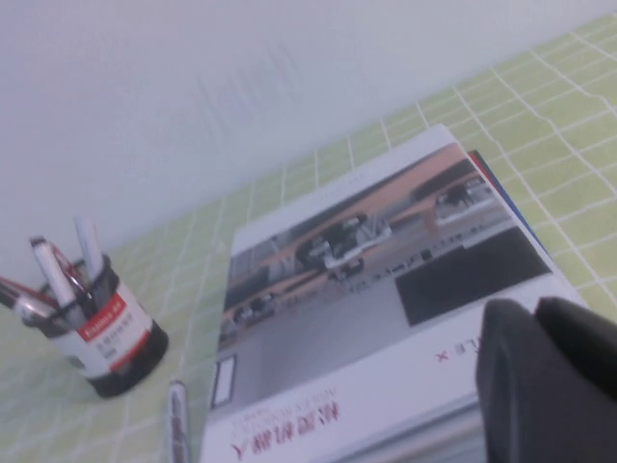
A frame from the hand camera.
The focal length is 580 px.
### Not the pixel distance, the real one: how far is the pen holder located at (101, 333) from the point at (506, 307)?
approximately 0.462 m

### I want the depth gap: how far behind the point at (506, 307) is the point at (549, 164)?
approximately 0.387 m

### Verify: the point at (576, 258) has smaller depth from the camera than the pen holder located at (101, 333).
yep

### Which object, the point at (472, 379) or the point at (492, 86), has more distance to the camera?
the point at (492, 86)

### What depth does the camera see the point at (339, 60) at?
approximately 0.745 m

